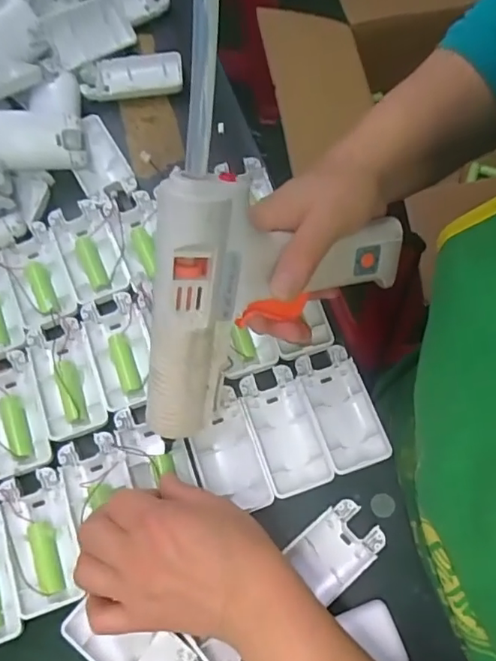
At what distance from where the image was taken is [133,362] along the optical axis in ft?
1.386

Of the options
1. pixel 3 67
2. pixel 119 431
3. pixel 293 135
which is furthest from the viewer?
pixel 293 135

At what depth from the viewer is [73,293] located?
45.2 cm

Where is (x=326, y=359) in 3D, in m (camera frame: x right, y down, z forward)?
(0.063, 0.025, 0.414)

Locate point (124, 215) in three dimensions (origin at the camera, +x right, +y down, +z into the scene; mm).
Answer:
(-106, -96, 489)

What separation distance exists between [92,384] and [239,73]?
1197mm

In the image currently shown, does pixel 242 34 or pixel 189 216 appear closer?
pixel 189 216

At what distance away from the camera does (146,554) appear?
292 mm

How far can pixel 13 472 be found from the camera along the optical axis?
39.0cm

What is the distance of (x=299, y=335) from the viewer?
373 mm

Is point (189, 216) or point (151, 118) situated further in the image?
point (151, 118)

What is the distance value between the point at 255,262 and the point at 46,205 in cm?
25.7

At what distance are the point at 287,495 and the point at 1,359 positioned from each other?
9.78 inches

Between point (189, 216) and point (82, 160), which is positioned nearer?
point (189, 216)

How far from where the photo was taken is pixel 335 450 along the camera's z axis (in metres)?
0.375

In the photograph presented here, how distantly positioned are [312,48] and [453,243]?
63.0cm

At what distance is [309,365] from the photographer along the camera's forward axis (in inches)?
16.01

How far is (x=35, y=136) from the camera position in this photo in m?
0.494

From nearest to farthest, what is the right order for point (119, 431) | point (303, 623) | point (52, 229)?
point (303, 623)
point (119, 431)
point (52, 229)

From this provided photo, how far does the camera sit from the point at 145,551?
0.293 metres

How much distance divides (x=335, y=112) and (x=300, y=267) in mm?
699

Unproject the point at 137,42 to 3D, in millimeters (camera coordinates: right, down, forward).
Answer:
(-109, -286, 587)

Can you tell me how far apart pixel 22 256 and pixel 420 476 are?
1.247ft
